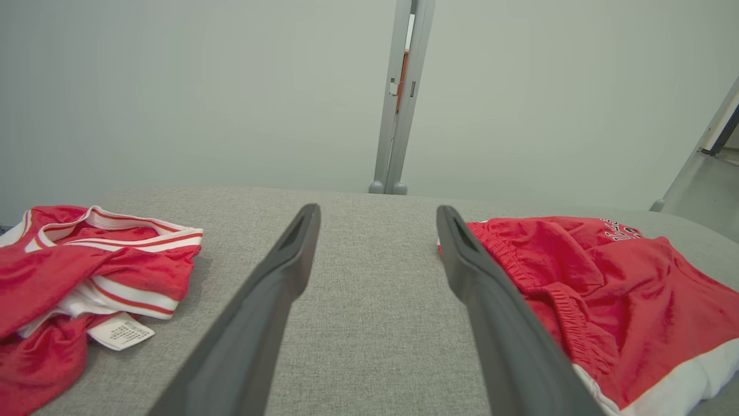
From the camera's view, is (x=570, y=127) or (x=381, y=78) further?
(x=570, y=127)

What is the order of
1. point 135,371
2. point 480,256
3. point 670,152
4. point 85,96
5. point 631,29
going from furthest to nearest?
point 670,152 > point 631,29 > point 85,96 > point 135,371 > point 480,256

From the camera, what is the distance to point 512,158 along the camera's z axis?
0.774 m

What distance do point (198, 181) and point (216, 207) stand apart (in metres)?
0.423

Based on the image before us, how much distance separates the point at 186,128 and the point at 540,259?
71.6cm

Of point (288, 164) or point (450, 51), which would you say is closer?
point (450, 51)

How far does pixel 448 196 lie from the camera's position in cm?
80.9

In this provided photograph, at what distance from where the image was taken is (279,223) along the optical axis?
327mm

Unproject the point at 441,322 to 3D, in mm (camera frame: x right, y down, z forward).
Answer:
(59, 102, 230)

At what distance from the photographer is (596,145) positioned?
0.787 meters

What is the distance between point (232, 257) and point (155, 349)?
9.6cm

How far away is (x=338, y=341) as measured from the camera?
0.680ft

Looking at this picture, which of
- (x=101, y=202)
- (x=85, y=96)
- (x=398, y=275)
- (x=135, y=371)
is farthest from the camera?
(x=85, y=96)

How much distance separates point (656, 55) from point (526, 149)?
1.276 feet

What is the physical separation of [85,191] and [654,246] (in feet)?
3.524

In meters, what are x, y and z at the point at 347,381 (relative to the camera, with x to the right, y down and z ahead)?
(-0.015, 0.121, 0.184)

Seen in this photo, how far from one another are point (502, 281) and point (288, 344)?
18.0 centimetres

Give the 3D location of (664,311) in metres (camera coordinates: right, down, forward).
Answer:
(0.267, 0.103, 0.242)

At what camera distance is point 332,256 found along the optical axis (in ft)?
0.932

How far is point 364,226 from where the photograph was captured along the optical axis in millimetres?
341

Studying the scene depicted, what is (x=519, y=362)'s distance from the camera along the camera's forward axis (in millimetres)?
55

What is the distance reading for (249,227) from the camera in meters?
0.313

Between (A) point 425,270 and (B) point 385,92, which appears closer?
(A) point 425,270
